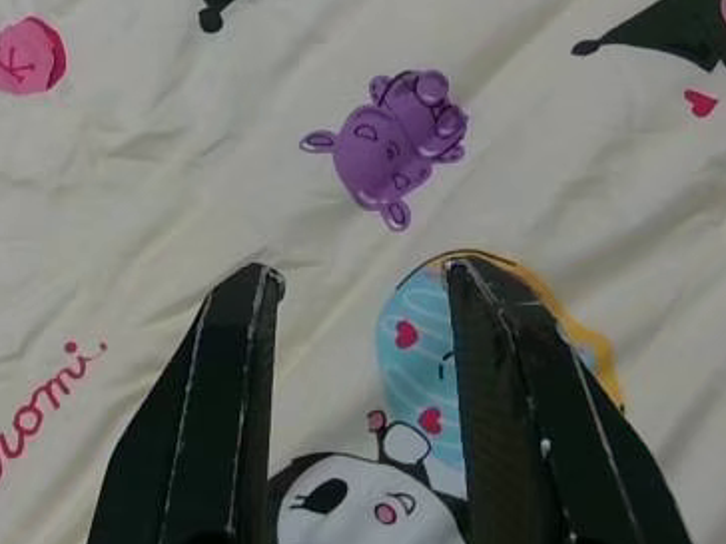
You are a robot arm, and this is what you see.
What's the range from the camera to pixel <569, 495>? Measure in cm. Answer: 7.4
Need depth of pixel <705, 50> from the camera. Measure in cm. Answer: 52.9
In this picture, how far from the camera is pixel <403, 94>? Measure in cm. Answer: 53.1
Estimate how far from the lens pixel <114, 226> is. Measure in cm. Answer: 49.5
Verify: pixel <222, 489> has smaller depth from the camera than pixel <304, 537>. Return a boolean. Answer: True
